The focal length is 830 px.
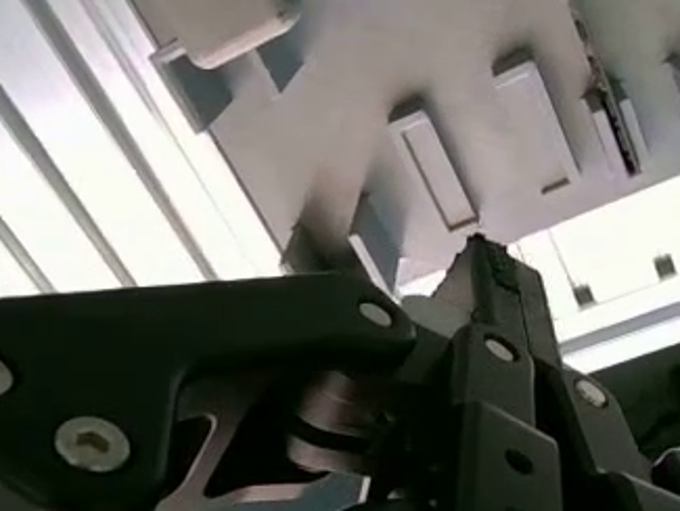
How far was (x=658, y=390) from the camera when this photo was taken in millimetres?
1331

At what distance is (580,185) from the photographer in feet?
1.129

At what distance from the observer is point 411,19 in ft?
1.107

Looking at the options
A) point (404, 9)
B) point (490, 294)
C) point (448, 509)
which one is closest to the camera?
point (448, 509)

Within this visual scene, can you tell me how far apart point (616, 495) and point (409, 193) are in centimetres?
27.9

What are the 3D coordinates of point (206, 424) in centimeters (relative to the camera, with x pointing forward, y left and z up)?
(10.1, 1.6, -2.0)

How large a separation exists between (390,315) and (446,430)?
0.079ft

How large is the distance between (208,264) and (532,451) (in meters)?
0.323

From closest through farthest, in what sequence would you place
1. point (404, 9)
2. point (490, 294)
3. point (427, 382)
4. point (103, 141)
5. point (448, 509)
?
point (448, 509) → point (427, 382) → point (490, 294) → point (404, 9) → point (103, 141)

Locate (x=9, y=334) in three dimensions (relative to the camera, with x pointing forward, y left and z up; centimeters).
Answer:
(8.7, 3.3, -0.8)

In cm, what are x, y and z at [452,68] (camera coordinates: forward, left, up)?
(34.3, -4.7, 7.5)

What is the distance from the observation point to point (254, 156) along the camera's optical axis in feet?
1.224

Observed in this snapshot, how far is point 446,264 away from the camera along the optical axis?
1.254 ft

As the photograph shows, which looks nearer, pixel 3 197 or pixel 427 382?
pixel 427 382

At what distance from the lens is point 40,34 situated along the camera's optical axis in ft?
1.210

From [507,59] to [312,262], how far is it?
12.0 cm

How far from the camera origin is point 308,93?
0.357m

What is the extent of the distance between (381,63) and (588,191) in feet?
0.337

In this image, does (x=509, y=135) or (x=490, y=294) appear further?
(x=509, y=135)

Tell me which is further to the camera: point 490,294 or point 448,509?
point 490,294

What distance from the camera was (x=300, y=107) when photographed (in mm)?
360

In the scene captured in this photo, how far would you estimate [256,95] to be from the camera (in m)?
0.361

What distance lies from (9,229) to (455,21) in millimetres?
229
